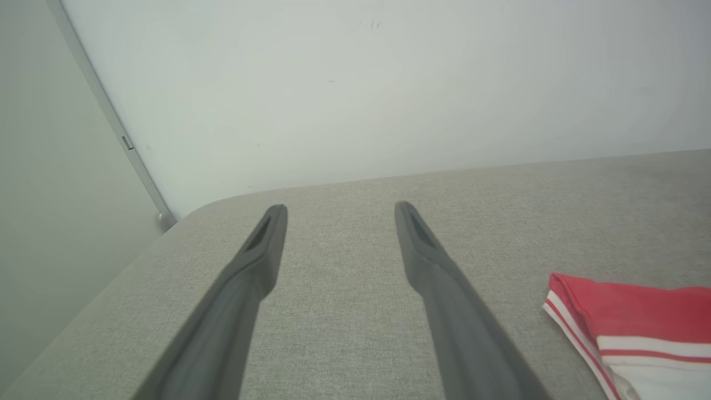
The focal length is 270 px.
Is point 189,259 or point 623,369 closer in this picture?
point 623,369

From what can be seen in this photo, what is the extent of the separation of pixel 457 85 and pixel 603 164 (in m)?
0.293

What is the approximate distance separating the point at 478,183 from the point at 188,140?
69.2 cm

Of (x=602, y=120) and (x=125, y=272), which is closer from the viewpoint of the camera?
(x=125, y=272)

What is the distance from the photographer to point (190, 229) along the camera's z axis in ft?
1.439

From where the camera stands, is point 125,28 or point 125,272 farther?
point 125,28

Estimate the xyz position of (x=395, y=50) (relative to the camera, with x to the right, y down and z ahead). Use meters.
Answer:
(0.082, -0.287, 0.545)

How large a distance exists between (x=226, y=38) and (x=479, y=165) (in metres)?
0.630

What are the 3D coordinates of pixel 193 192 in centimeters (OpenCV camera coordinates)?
(-46.7, 0.3, 77.2)

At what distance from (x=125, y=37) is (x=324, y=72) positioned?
0.464m

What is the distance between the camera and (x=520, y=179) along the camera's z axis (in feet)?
1.298

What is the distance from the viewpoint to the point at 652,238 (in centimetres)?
25.0

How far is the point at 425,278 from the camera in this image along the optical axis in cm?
7.6

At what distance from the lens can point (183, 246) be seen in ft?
1.282

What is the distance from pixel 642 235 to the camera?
10.06 inches

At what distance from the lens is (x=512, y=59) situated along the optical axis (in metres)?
0.531

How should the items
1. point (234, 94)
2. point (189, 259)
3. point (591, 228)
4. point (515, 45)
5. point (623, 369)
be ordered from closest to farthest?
point (623, 369) → point (591, 228) → point (189, 259) → point (515, 45) → point (234, 94)

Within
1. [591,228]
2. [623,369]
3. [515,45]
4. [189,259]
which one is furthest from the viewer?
[515,45]

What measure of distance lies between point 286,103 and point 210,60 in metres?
0.188

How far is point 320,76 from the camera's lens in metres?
0.583

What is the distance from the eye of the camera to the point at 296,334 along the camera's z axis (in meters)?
0.228

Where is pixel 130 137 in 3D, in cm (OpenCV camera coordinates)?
(-60.7, -14.6, 70.7)

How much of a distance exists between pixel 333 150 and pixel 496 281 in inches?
19.17
